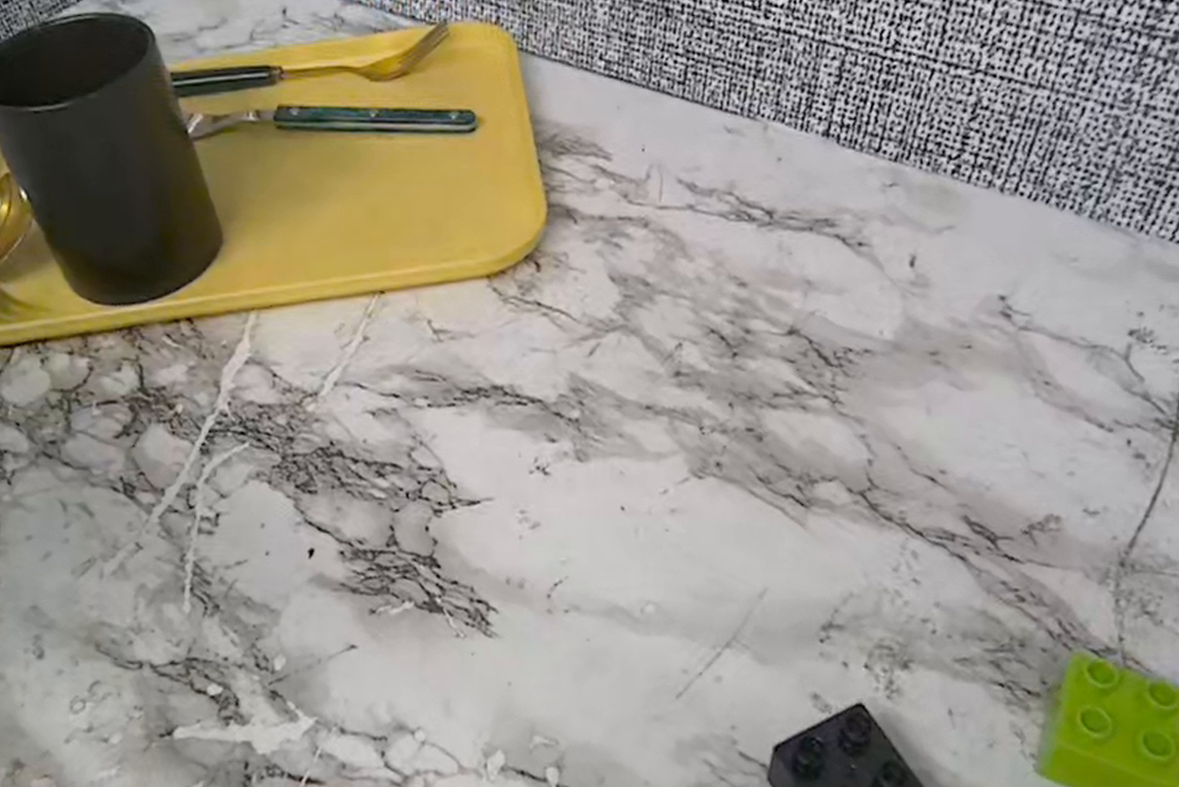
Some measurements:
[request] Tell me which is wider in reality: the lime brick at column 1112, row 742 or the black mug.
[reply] black mug
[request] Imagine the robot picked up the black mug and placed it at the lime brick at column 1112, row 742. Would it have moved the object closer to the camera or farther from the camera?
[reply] closer
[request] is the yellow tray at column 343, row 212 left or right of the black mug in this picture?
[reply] right
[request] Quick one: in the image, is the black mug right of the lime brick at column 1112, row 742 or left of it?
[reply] left
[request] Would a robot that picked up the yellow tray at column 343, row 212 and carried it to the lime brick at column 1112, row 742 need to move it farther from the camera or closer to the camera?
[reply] closer
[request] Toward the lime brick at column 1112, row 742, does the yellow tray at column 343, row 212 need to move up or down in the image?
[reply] down
